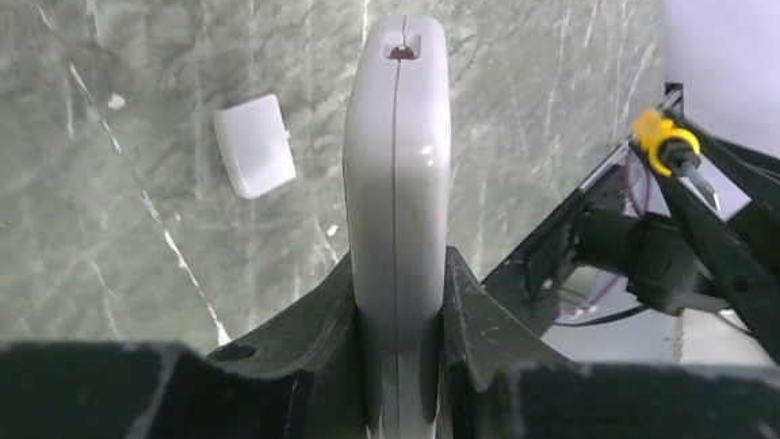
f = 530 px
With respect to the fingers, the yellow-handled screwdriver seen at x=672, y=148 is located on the right.
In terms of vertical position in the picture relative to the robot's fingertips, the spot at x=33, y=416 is further down.
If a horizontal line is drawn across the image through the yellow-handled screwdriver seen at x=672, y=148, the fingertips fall below it.
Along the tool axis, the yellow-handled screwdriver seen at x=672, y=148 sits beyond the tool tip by 3.1 in.
